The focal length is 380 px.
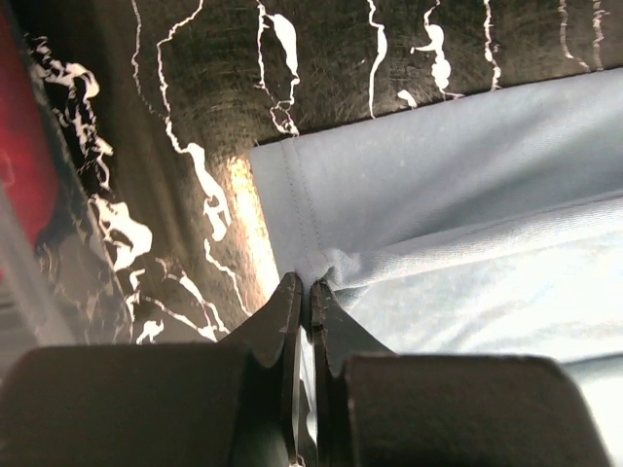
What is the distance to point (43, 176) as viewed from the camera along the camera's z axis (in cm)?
16.8

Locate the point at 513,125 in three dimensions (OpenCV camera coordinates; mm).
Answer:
(100, -56, 187)

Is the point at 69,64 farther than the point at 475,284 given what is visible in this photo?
No

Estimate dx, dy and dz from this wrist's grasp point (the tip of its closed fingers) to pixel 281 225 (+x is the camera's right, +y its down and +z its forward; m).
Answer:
(-0.015, -0.026, 0.056)

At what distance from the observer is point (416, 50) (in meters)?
0.178

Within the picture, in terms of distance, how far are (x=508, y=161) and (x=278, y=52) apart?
0.126m

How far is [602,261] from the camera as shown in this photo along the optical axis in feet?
0.698

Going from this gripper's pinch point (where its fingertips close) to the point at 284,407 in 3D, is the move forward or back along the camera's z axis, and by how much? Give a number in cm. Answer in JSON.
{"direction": "back", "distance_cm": 9.8}

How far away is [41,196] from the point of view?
16.9cm

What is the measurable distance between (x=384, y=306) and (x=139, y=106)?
169 millimetres

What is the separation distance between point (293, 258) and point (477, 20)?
0.481 feet

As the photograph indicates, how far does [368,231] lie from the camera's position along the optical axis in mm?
205

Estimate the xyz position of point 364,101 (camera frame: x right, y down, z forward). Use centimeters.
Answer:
(2.5, -6.6, 18.5)

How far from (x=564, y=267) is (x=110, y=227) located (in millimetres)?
255

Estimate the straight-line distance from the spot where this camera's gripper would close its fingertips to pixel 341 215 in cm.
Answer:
6.3

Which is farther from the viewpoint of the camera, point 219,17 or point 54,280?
point 54,280

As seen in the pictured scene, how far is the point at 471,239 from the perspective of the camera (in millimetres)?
191

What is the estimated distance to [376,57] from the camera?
179mm

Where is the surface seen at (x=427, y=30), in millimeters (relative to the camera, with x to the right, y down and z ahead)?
(54, -96, 175)

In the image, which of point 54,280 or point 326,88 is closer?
point 326,88

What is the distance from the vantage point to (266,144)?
0.628 feet

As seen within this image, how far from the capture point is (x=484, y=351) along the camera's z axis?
0.766 feet

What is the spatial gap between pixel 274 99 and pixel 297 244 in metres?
0.076

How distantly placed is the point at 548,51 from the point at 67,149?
240mm

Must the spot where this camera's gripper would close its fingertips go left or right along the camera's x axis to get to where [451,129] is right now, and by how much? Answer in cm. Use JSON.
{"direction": "right", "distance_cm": 7.1}
